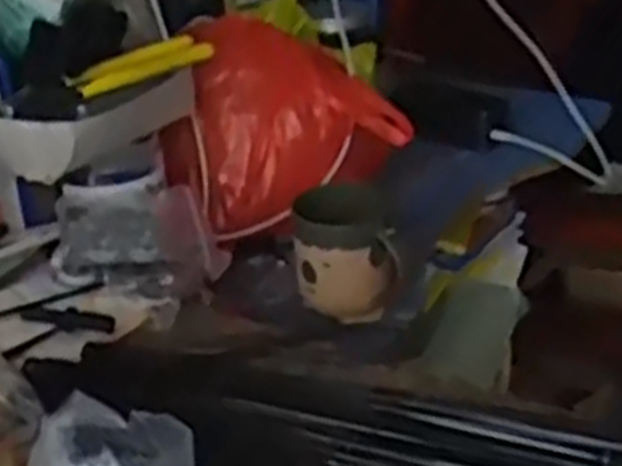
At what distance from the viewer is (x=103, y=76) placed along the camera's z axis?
89.6 centimetres

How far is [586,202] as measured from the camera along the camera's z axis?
139.1cm

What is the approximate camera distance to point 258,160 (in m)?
0.969

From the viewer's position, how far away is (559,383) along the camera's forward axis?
5.084ft

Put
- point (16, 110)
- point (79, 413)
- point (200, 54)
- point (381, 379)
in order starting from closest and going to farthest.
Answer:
1. point (79, 413)
2. point (381, 379)
3. point (16, 110)
4. point (200, 54)

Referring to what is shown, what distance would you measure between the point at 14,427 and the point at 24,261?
10.77 inches

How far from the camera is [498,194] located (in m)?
1.329

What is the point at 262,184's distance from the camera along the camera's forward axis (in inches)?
38.34

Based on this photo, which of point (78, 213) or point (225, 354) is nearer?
point (225, 354)

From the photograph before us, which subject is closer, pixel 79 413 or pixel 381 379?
pixel 79 413

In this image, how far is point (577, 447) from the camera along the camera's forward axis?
25.60 inches

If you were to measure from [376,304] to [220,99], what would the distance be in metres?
0.237

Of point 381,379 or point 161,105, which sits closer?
point 381,379

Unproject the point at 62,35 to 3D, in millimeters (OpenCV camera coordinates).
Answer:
(-219, -174, 922)

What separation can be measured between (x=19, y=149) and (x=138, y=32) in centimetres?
22.0

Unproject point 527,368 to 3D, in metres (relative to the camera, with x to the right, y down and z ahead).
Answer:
(0.301, 0.191, 1.520)

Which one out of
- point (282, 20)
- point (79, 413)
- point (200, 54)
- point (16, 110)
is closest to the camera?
point (79, 413)

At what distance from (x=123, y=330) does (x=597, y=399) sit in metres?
0.871

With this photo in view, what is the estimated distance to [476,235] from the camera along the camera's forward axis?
1.422 metres

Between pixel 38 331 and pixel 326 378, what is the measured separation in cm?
23.6

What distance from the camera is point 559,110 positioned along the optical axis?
4.292 ft

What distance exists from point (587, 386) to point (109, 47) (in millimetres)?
885

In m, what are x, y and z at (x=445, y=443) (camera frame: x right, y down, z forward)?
(0.082, 0.130, 0.661)
